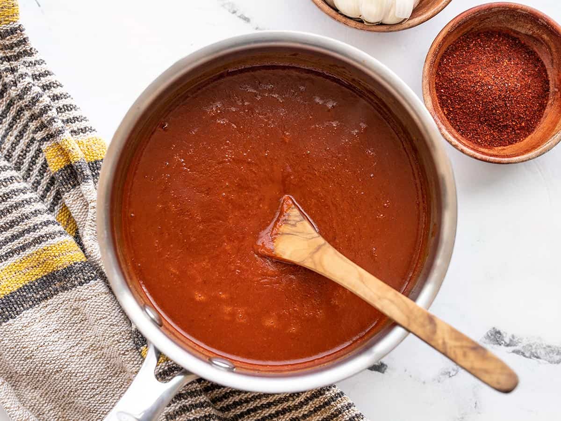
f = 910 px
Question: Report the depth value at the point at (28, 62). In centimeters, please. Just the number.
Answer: 61.1

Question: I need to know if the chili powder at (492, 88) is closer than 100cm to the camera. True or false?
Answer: True.

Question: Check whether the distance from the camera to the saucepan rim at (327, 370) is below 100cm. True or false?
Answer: True.

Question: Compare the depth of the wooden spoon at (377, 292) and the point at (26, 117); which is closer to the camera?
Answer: wooden spoon at (377, 292)

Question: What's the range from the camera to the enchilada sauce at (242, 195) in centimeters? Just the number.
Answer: 56.3

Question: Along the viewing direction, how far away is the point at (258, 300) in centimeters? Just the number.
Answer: 56.6

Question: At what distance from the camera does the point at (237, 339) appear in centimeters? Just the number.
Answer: 57.2

